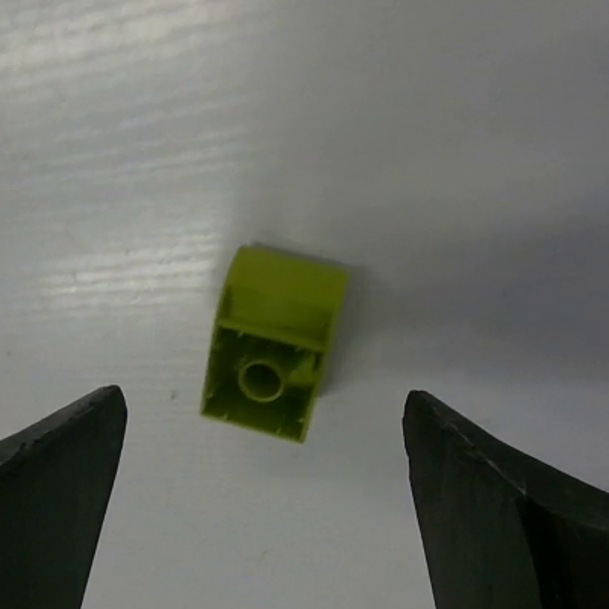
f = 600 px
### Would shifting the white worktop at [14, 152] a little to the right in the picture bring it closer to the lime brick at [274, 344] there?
Yes

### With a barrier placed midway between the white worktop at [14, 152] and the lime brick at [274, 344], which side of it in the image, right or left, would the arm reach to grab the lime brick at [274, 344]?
Right

